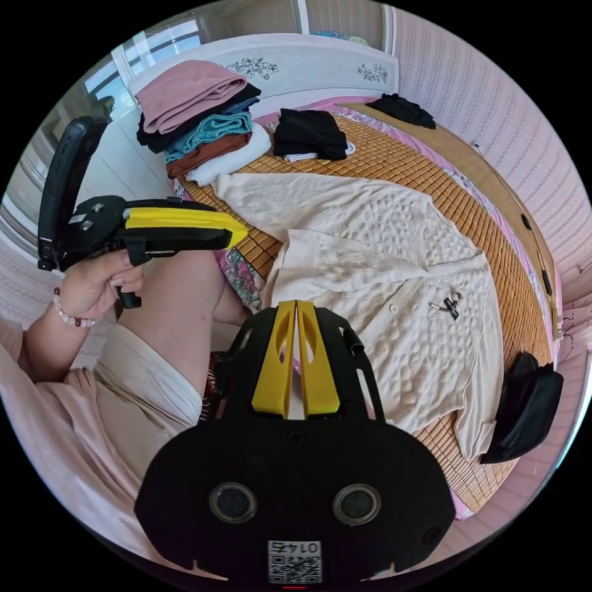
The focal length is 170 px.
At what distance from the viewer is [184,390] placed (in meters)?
0.238

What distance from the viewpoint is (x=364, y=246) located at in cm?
31.9

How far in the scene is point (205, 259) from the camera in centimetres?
35.5

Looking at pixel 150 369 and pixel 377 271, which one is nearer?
pixel 150 369

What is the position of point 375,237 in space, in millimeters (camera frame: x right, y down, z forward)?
(167, -133, 326)

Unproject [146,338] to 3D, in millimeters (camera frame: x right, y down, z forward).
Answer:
(-242, 59, 215)

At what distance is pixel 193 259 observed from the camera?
33.0 centimetres

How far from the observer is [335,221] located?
0.336 meters

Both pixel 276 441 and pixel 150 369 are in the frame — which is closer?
pixel 276 441

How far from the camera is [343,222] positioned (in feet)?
1.104

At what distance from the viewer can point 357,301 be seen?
293 mm

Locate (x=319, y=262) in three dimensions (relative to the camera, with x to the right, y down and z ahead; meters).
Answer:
(0.043, -0.071, 0.310)

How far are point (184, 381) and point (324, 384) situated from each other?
28.9 cm

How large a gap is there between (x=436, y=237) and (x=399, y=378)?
348 millimetres

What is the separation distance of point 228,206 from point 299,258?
0.846 ft

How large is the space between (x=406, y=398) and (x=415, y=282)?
221 millimetres

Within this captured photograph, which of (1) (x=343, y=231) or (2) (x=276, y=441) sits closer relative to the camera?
(2) (x=276, y=441)

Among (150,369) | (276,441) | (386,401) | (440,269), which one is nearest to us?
(276,441)

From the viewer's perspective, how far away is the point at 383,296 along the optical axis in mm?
294

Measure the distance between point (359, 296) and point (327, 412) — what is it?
0.265 m

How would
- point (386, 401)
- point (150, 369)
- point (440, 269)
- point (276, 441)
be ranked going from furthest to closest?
point (440, 269) > point (386, 401) > point (150, 369) > point (276, 441)

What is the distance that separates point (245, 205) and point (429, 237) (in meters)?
0.457

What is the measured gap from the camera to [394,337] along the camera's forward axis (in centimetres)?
26.8
